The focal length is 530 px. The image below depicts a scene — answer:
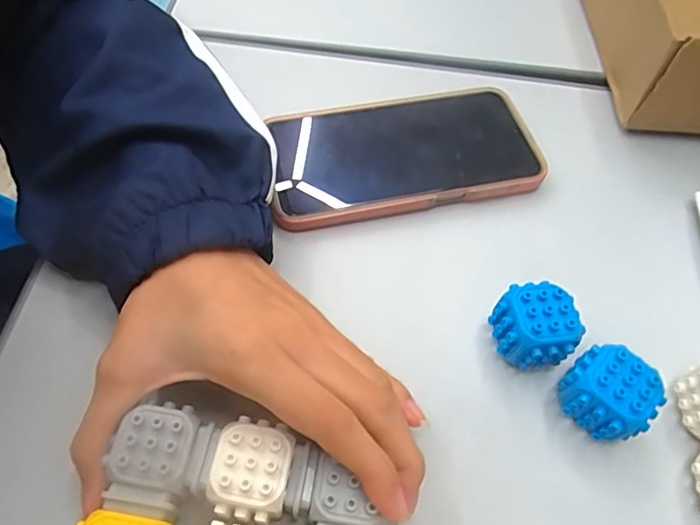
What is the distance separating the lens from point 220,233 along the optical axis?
0.782 feet

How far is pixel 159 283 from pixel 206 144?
0.08 metres

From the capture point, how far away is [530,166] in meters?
0.32

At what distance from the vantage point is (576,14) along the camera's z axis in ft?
1.56

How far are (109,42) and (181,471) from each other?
0.22 meters

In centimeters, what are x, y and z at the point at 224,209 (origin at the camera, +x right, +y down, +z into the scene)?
(-6.0, -2.6, 25.2)

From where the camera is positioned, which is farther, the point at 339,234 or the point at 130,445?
the point at 339,234

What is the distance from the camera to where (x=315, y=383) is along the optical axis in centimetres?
20.0

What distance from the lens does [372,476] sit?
0.19m

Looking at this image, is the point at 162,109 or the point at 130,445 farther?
the point at 162,109

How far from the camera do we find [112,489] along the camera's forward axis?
0.652 feet

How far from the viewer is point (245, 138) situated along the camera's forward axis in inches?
10.66

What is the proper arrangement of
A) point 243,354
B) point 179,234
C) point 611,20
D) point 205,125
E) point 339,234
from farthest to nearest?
point 611,20
point 339,234
point 205,125
point 179,234
point 243,354

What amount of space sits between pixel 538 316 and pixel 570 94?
8.31 inches

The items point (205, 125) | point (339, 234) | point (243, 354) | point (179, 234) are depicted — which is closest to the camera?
point (243, 354)

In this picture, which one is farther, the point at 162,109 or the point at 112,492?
the point at 162,109

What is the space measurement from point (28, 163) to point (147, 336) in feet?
0.63

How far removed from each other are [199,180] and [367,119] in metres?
0.13

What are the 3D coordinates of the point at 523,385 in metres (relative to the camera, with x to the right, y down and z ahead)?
(0.087, 0.062, 0.265)

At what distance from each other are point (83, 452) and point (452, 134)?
0.26m

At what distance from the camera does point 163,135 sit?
0.846 ft

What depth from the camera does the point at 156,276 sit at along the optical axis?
0.23 metres

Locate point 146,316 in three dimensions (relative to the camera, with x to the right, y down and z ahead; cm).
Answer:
(-8.7, 2.3, 22.3)
